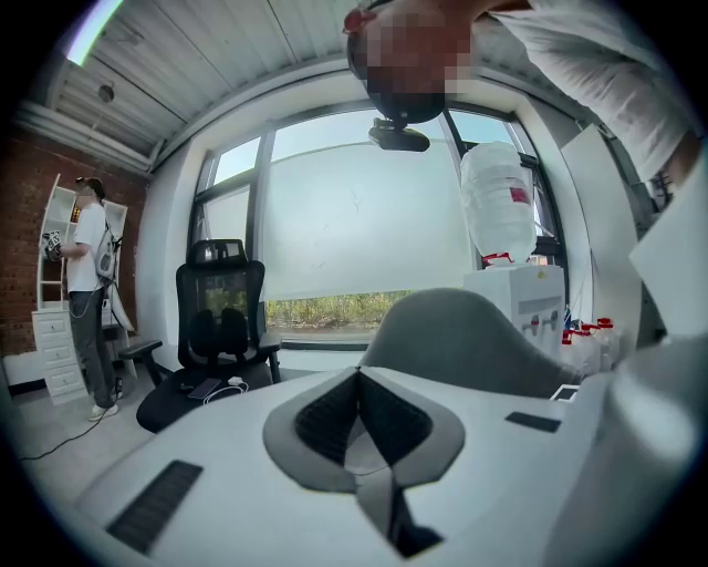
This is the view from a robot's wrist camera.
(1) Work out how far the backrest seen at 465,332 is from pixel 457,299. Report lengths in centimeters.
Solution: The segment joining the backrest seen at 465,332 and pixel 457,299 has a length of 7.8 cm.
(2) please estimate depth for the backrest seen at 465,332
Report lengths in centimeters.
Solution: The backrest seen at 465,332 appears at a camera distance of 32.6 cm.
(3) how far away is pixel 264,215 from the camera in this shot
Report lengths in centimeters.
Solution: Relative to the camera, pixel 264,215 sits at a depth of 126.7 cm.
